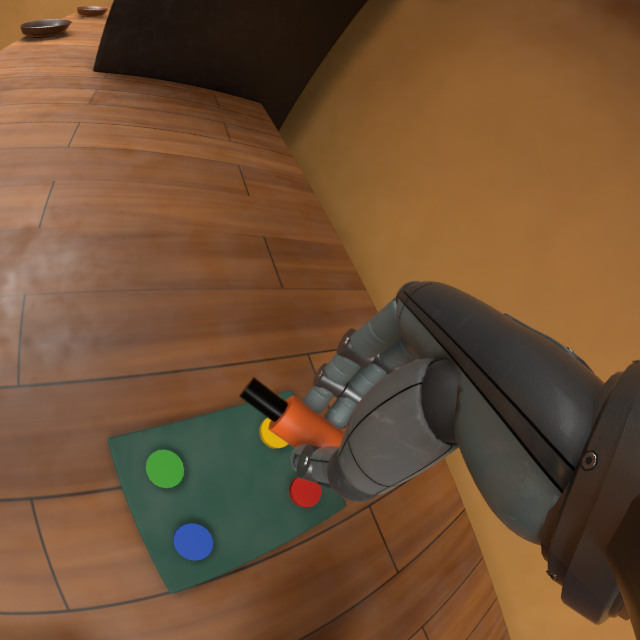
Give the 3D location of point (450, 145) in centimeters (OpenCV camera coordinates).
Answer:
(27.2, -36.3, 52.9)

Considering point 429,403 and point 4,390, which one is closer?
point 429,403

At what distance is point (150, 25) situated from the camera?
39.2 centimetres

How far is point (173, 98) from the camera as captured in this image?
50.8 cm

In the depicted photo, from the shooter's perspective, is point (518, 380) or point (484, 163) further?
point (484, 163)

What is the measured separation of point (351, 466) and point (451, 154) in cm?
63.8

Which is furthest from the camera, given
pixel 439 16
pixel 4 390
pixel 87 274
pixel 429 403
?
pixel 439 16

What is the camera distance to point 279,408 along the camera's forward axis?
18.4 centimetres

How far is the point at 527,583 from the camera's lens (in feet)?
1.249

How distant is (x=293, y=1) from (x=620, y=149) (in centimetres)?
77.4

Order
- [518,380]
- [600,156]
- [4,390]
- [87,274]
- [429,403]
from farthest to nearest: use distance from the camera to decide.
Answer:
1. [600,156]
2. [87,274]
3. [4,390]
4. [429,403]
5. [518,380]

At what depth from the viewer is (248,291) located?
1.130ft

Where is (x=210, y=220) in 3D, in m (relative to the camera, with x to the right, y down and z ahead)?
(-0.144, -0.131, 0.372)

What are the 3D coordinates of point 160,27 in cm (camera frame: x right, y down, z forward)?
(-37.0, -67.9, 40.9)

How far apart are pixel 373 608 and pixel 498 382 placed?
12.06 inches

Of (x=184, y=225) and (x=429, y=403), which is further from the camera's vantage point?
(x=184, y=225)

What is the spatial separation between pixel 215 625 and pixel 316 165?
3.357 feet

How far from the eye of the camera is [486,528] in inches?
19.19

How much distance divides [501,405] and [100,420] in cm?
25.9

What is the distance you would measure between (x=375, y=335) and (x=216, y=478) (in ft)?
0.559

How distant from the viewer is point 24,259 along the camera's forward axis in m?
0.203

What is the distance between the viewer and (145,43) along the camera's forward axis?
42.8 centimetres

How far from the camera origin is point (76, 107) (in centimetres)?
33.9
